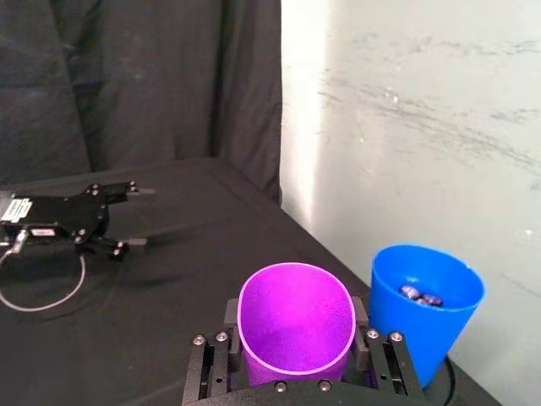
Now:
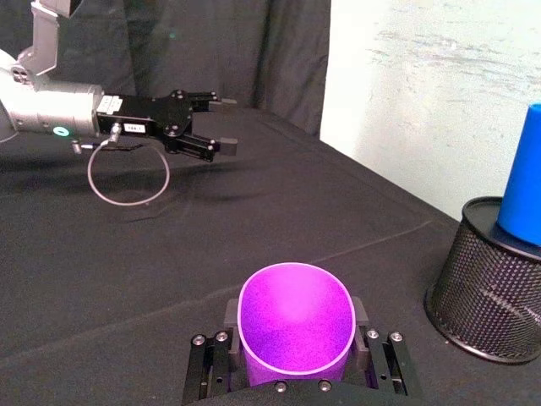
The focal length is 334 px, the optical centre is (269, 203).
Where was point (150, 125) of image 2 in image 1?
[59, 229]
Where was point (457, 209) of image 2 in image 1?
hidden
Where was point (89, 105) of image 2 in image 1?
out of view
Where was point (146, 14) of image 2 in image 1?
[92, 77]
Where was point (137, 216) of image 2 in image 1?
[55, 313]
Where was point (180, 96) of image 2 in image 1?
[95, 191]
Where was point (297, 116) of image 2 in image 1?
[255, 161]
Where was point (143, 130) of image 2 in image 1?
[52, 233]
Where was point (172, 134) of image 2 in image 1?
[77, 240]
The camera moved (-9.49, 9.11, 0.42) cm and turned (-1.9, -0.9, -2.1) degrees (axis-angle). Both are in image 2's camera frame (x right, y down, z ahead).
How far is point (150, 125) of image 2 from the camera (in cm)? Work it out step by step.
Match in image 1: (59, 229)
Lens distortion: small
With the camera's turn undone = (59, 229) rotated by (1.9, 0.9, 2.1) degrees = (66, 210)
Disparity in y = 210 - 125 = 85 px
Pixels from centre = 210 - 203 = 7 px
Depth = (focal length · move down - pixels from centre · move ahead) / disparity = (334 · 9.11 - 7 · 0.42) / 85 = (3042.74 - 2.94) / 85 = 3039.8 / 85 = 35.8 cm
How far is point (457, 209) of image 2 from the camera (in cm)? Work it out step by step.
Match in image 1: hidden, so can't triangulate
Estimated depth ≈ 72.8 cm
